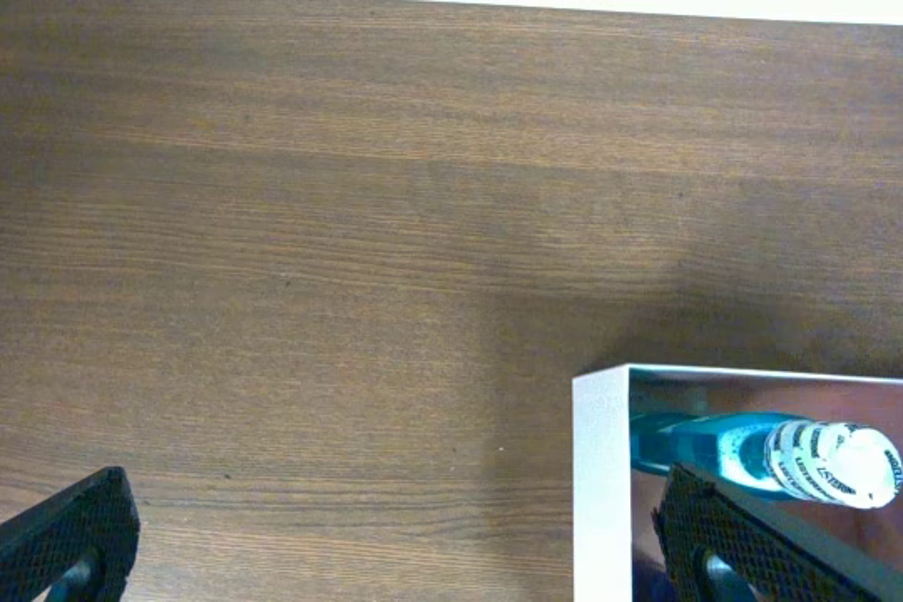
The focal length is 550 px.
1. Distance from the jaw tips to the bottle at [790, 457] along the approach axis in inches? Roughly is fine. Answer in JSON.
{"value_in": 4}
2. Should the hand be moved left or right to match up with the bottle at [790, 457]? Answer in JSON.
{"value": "right"}
